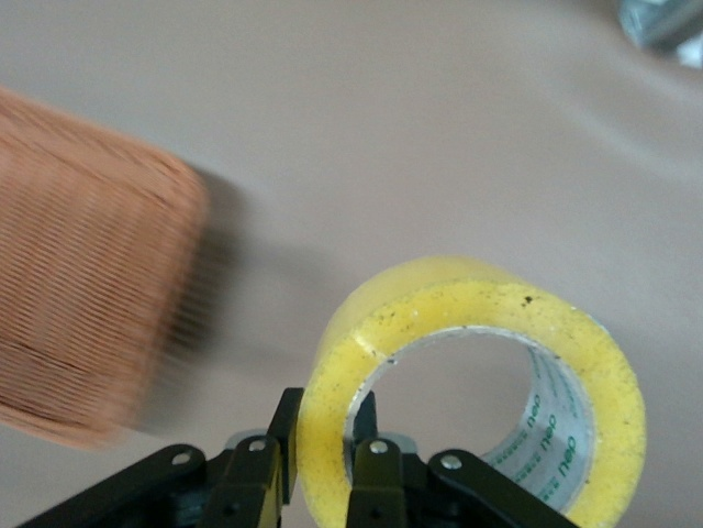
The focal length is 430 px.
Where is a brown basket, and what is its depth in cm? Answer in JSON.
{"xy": [103, 211], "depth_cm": 38.1}
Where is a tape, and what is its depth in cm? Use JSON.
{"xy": [575, 448], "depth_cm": 13.6}
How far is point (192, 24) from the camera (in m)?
0.381
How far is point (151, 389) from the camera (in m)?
0.390
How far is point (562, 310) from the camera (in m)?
0.120
